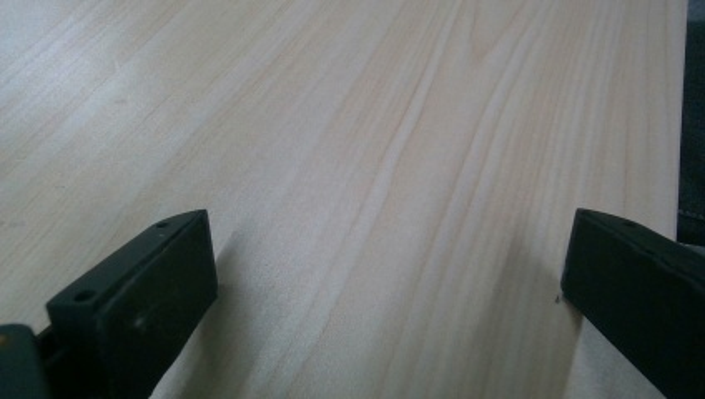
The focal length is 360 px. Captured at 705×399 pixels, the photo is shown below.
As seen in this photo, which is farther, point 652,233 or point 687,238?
point 687,238

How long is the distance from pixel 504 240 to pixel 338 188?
0.051m

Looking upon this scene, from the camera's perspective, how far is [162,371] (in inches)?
2.64

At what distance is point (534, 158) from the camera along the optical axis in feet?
0.386

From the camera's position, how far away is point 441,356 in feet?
0.298

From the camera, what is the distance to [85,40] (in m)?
0.139

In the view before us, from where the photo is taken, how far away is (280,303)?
96 millimetres

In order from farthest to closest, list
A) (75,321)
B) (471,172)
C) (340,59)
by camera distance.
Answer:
(340,59) > (471,172) > (75,321)

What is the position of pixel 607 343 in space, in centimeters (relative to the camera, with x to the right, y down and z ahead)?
(6.6, 3.7, 9.3)

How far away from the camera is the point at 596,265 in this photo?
0.245 feet

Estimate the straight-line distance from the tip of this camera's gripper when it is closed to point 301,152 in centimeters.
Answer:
3.5

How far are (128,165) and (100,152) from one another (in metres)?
0.012

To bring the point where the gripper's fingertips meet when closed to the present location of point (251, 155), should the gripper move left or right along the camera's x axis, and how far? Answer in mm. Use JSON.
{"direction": "left", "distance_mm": 42}

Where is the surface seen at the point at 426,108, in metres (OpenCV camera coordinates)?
(0.026, -0.032, 0.126)

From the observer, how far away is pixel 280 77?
0.433 ft

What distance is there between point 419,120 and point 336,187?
3.8 centimetres

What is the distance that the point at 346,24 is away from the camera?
0.145 meters

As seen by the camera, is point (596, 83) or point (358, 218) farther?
point (596, 83)

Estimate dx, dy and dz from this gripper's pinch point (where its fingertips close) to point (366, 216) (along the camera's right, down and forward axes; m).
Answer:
(-0.005, -0.002, -0.006)

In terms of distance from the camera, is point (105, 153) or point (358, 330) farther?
point (105, 153)

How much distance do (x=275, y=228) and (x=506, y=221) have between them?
69mm

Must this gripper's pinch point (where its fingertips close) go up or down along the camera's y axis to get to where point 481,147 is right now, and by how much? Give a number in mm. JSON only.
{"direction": "up", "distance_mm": 25}

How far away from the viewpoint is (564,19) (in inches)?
5.87

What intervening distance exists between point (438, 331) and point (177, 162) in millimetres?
93

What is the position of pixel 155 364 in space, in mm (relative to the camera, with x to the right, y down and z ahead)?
(-36, 30, 65)

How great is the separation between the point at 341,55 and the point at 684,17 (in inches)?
5.70

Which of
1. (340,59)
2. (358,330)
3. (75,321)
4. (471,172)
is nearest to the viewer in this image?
(75,321)
